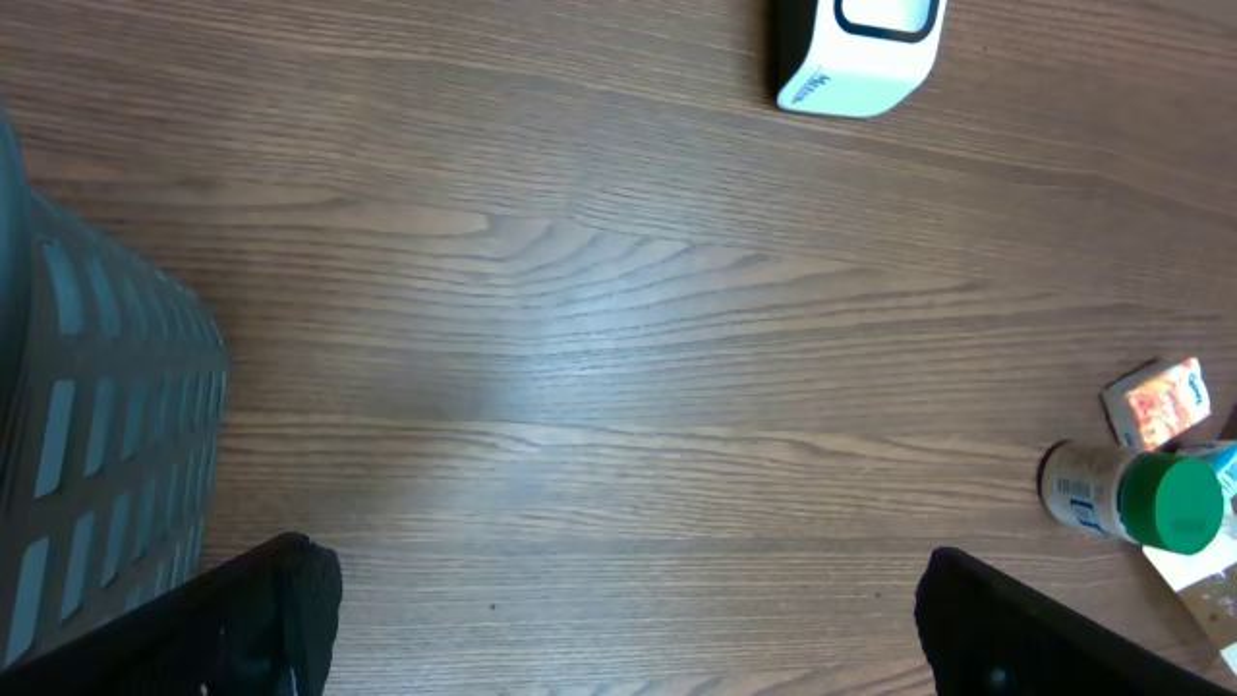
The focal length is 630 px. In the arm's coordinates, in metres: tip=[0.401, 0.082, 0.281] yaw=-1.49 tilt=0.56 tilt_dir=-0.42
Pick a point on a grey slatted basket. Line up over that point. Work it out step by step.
Grey slatted basket: pixel (113, 356)
Where the gripper would land: (478, 418)
Offset right in the picture ≈ -0.113 m
Offset up in the picture ≈ 0.032 m
Picture right, in the arm's axes = (cos(yaw), sin(yaw)) = (cos(-1.49), sin(-1.49)) = (0.081, -0.997)
Picture up, in the arm's axes = (-sin(yaw), cos(yaw)) = (0.997, 0.081)
Move = offset right · picture right + offset up · picture up = -0.113 · (0.081, -0.997) + 0.032 · (0.997, 0.081) = (0.023, 0.115) m
New position = tip + move = (0.401, 0.082) + (0.023, 0.115) = (0.424, 0.197) m
Distance to move = √(0.023² + 0.115²) = 0.117 m
Already lined up (within 0.02 m)? 0.117 ≥ 0.02, so no
